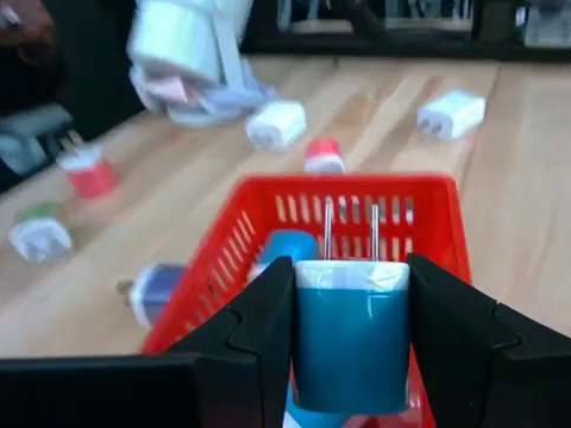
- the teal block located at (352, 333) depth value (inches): 4
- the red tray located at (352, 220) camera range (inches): 8
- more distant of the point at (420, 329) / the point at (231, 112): point at (231, 112)
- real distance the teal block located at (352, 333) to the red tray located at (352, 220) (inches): 5
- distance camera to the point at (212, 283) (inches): 7
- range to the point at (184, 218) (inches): 12
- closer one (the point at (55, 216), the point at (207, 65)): point at (55, 216)
